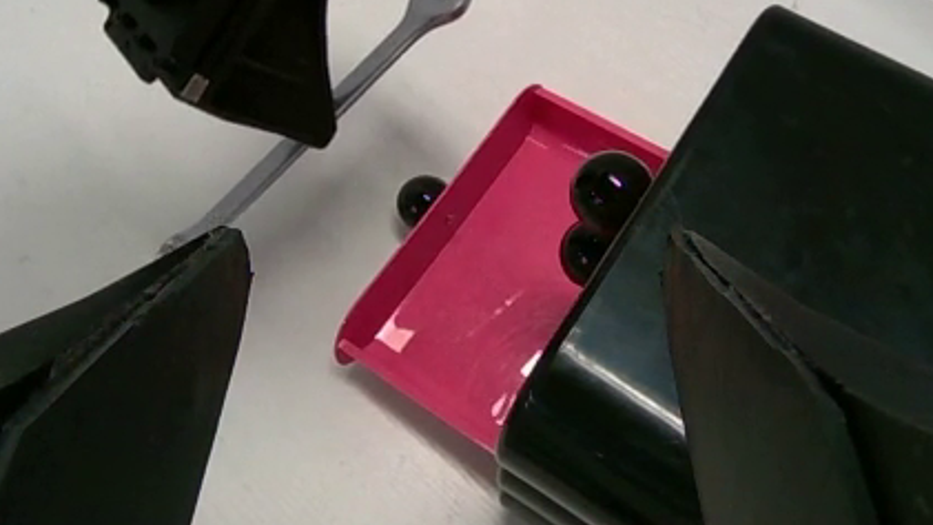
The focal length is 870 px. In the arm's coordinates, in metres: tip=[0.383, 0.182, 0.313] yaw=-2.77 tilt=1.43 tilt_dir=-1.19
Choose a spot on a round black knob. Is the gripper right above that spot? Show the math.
Round black knob: at (610, 184)
Where the gripper would land: (482, 516)
Gap right in the picture ≈ 0.046 m
Gap up in the picture ≈ 0.084 m
Picture right, in the arm's axes = (cos(yaw), sin(yaw)) = (cos(-2.77), sin(-2.77)) = (-0.932, -0.363)
Picture up, in the arm's axes = (-sin(yaw), cos(yaw)) = (0.363, -0.932)
Move = gap right · picture right + gap up · picture up = 0.046 · (-0.932, -0.363) + 0.084 · (0.363, -0.932) = (-0.012, -0.095) m
Goal = tip + move = (0.383, 0.182) + (-0.012, -0.095) = (0.371, 0.087) m
Length of the move = √((-0.012)² + (-0.095)²) = 0.096 m
Lined up (within 0.02 m)? 0.096 ≥ 0.02, so no
